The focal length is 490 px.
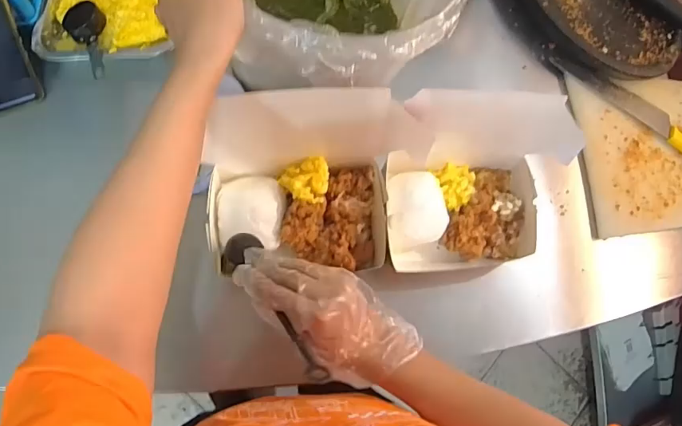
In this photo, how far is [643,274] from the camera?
672mm

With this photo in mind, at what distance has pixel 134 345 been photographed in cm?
29.6

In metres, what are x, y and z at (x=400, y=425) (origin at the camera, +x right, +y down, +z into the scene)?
(0.047, 0.155, 0.334)

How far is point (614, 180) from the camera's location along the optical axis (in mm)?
622

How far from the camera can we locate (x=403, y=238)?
0.546 metres

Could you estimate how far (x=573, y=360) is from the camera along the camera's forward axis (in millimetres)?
1413

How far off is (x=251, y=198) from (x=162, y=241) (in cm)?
20.0

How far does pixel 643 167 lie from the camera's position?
2.101ft

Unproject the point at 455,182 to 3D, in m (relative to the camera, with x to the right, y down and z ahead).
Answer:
(0.138, -0.035, 0.579)

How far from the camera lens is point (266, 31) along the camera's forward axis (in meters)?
0.376

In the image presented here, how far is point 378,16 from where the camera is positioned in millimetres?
597

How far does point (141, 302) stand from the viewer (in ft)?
0.993

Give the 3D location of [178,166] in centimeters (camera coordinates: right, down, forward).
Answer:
(-11.3, -3.2, 33.0)
